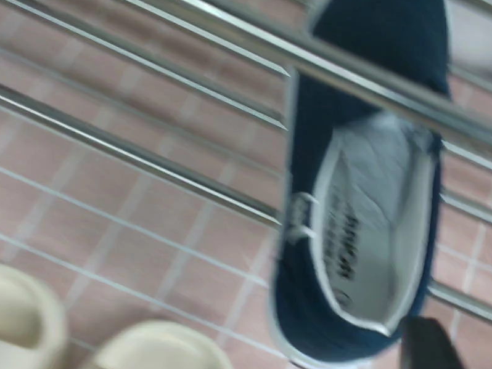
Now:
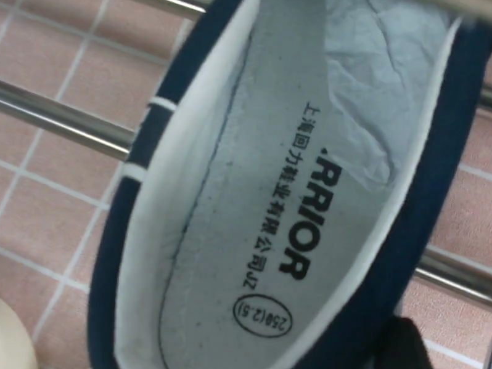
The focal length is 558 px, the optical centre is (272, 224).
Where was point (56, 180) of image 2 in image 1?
[80, 201]
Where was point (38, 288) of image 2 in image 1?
[61, 278]
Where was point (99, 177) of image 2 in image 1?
[117, 197]
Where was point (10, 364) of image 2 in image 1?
[58, 330]
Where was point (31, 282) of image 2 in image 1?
[59, 275]
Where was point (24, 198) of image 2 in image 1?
[53, 212]
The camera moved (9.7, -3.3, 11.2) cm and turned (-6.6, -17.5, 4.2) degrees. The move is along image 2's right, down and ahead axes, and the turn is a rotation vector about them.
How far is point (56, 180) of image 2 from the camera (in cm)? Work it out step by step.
Match in image 1: (80, 201)
Lens distortion: small
Corrected for the turn = (80, 201) rotated by (6.6, 17.5, -4.2) degrees = (253, 146)
Parallax in x = 253 − 56 = 197 px
Pixels from centre = 253 − 272 = -19 px
Depth = (focal length × move right − pixels from centre × move ahead) ÷ parallax = (558 × 9.7 − (-19) × 11.2) ÷ 197 = (5412.6 − (-212.8)) ÷ 197 = 5625.4 ÷ 197 = 28.6 cm
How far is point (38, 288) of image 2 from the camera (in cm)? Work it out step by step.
Match in image 1: (61, 278)
Lens distortion: small
Corrected for the turn = (61, 278) rotated by (6.6, 17.5, -4.2) degrees = (243, 220)
Parallax in x = 243 − 38 = 205 px
Pixels from centre = 243 − 272 = -29 px
Depth = (focal length × move right − pixels from centre × move ahead) ÷ parallax = (558 × 9.7 − (-29) × 11.2) ÷ 205 = (5412.6 − (-324.8)) ÷ 205 = 5737.4 ÷ 205 = 28.0 cm
